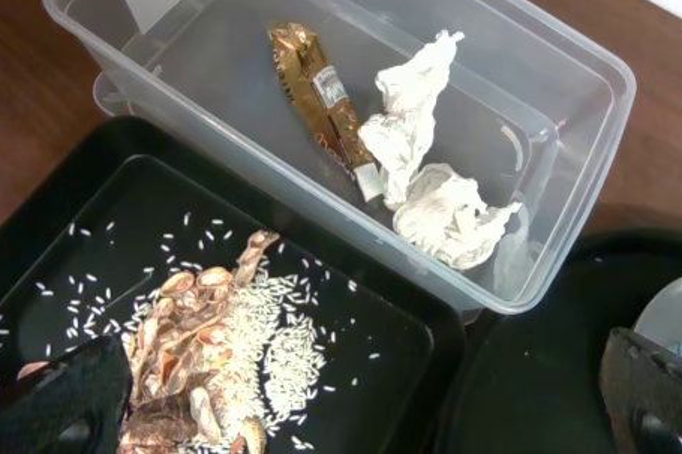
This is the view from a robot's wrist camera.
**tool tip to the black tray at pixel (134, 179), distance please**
Looks like 292 millimeters.

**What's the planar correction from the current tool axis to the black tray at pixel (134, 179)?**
Shift 163 millimeters left and 72 millimeters down.

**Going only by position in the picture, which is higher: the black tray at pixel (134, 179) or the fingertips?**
The black tray at pixel (134, 179) is higher in the picture.

